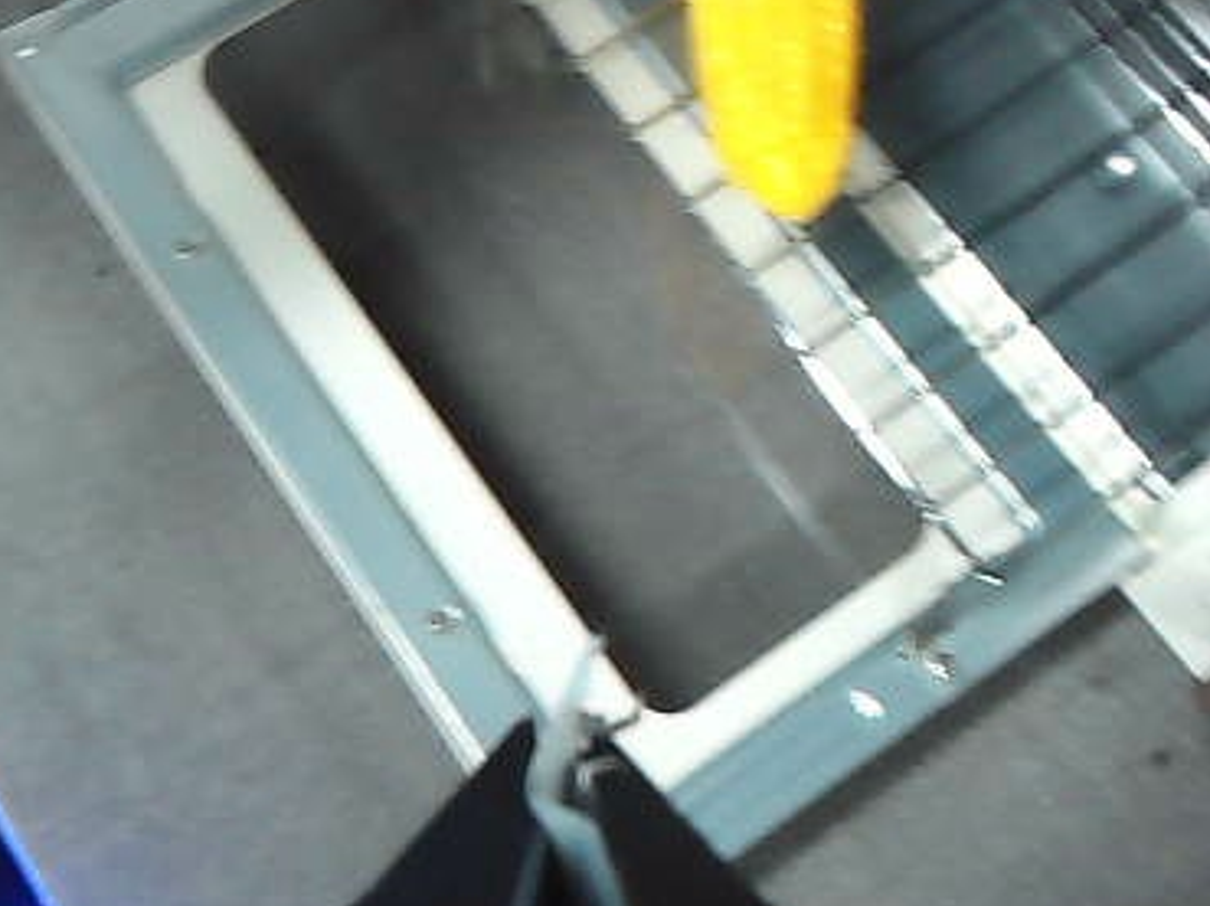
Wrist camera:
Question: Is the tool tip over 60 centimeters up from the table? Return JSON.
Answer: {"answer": false}

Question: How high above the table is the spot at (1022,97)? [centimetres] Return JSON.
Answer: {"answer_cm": 2.6}

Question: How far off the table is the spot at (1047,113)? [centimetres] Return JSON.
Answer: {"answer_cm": 2.6}

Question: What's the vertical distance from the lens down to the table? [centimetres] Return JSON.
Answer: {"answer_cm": 39.0}

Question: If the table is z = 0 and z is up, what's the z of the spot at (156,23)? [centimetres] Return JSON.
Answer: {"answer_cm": 3.9}

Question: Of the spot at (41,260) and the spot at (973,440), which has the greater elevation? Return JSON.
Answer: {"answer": "spot at (973,440)"}

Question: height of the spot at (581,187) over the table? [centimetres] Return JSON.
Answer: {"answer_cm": 0.0}

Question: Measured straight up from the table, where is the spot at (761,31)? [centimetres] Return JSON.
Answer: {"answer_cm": 11.1}

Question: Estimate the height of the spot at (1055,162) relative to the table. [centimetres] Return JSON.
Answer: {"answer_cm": 2.6}

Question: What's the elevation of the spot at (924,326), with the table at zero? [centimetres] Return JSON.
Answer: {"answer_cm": 3.8}

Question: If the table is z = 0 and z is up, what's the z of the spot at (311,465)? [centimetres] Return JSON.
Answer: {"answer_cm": 4.1}

